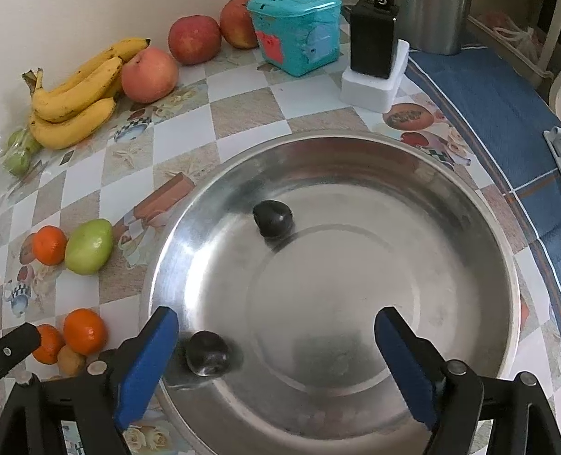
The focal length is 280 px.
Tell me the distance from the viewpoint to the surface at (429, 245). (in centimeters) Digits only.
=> 17.7
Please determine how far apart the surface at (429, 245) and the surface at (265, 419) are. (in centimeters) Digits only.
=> 16.0
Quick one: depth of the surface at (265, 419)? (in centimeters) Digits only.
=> 14.6
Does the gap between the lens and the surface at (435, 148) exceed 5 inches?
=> yes
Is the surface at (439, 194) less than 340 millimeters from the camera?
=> yes
